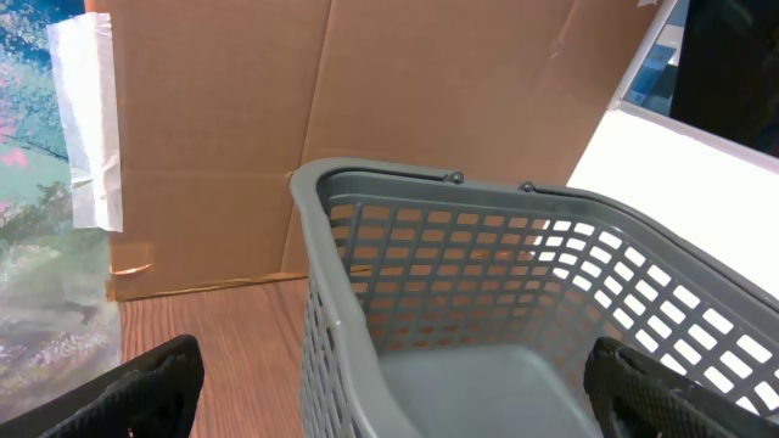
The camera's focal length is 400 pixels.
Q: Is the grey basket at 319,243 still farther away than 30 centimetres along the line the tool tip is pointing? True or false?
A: False
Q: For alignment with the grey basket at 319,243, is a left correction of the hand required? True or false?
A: True
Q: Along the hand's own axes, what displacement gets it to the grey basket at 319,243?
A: Left: 4.2 centimetres, down: 4.3 centimetres, forward: 13.1 centimetres
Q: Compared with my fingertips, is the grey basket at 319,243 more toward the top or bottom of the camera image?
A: Top
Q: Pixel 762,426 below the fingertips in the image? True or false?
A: True
